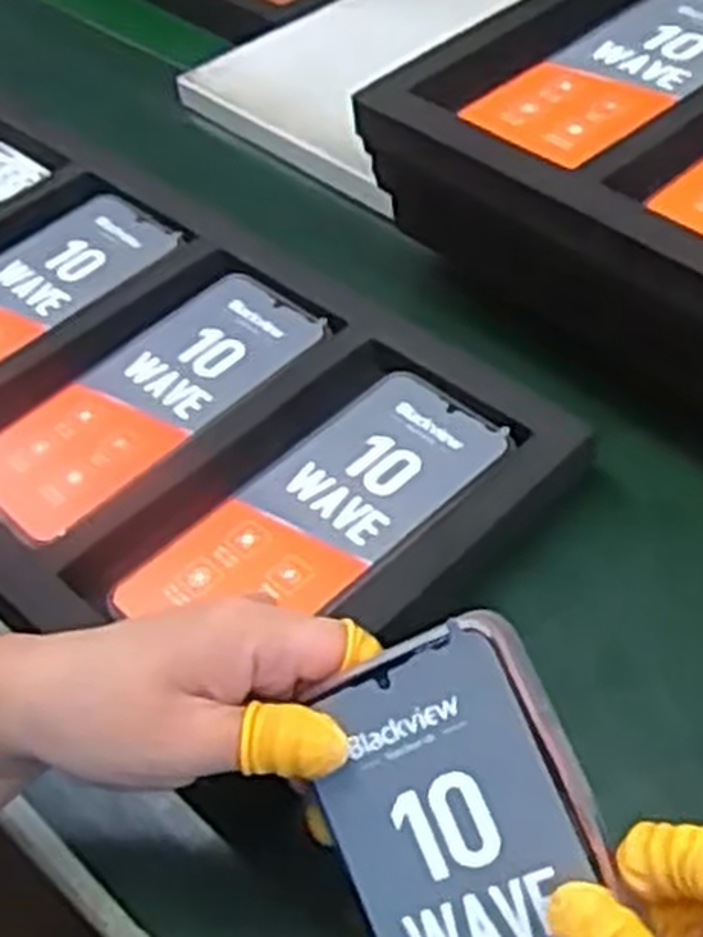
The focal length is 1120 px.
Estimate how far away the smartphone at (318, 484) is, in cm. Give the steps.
Edges: (126, 618), (429, 384)
Actual span parallel to the image plane ~ 16.2 cm
Apparent span = sqrt((429 - 126)**2 + (618 - 384)**2) = 383 px
Distance from the camera = focal length * actual span / apparent span = 1120 * 16.2 / 383 = 47.4 cm
